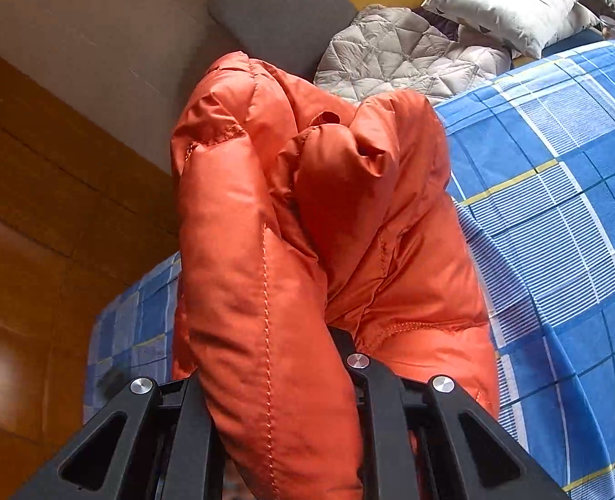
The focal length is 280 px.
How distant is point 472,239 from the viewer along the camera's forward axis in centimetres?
20.7

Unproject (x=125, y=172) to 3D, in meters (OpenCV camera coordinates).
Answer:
(-0.936, -0.397, 1.186)

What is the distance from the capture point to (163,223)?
4.376 ft

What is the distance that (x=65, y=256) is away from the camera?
2.630 ft

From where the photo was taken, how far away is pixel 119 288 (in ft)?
3.285

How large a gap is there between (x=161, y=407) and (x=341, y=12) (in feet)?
2.951

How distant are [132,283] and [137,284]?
0.635m

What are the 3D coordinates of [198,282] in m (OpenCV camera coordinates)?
(-0.028, 0.008, 0.067)

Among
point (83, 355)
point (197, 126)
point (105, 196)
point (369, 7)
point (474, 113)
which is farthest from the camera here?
point (105, 196)

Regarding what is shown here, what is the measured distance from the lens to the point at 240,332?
63mm

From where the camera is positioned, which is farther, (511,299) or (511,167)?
(511,167)

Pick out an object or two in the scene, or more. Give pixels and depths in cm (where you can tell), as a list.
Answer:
- grey quilted jacket [399, 55]: 53.5 cm
- white pillow [513, 1]
- checked bed sheet [563, 210]

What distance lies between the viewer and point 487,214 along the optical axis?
8.39 inches

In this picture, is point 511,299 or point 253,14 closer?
point 511,299

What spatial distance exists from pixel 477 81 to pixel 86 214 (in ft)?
4.599

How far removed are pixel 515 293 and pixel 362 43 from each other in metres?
0.635

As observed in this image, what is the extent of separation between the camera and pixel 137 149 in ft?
4.177

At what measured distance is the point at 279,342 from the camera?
0.210 ft
